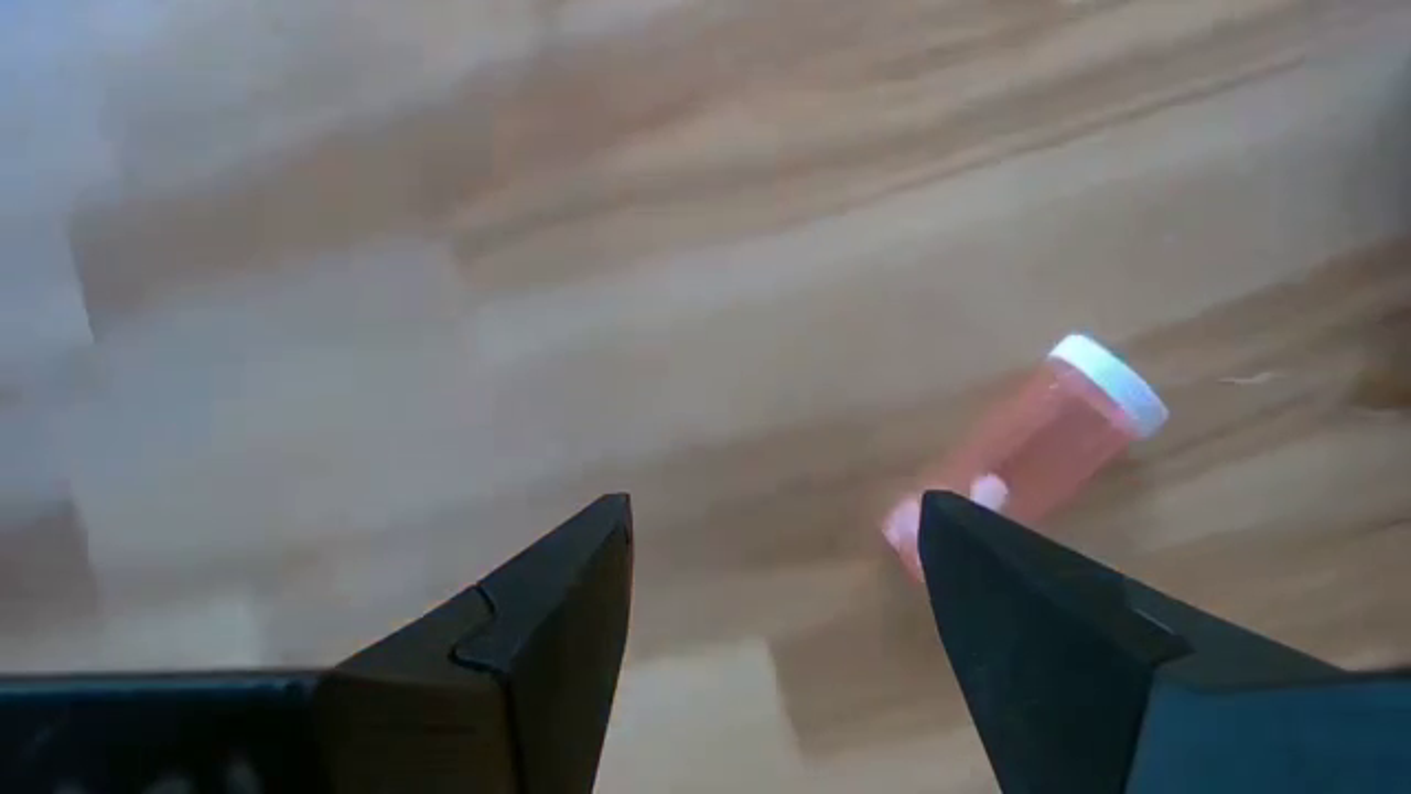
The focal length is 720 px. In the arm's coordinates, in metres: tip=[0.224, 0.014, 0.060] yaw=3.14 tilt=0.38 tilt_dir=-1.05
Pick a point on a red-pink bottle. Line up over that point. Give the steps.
Red-pink bottle: at (1019, 459)
Spot straight below the gripper: (819, 459)
Offset right in the image ~ 0.048 m
Offset up in the image ~ 0.001 m
Image right, in the arm's axes = (cos(yaw), sin(yaw)) = (cos(3.14), sin(3.14)) = (-1.000, 0.002)
Image up, in the arm's axes = (-sin(yaw), cos(yaw)) = (-0.002, -1.000)
Move = offset right * image right + offset up * image up = 0.048 * (-1.000, 0.002) + 0.001 * (-0.002, -1.000) = (-0.048, -0.001) m
New position = tip + move = (0.224, 0.014) + (-0.048, -0.001) = (0.176, 0.013) m
Length of the move = sqrt((-0.048)**2 + (-0.001)**2) = 0.048 m
Already lined up (within 0.02 m)? 0.048 >= 0.02, so no
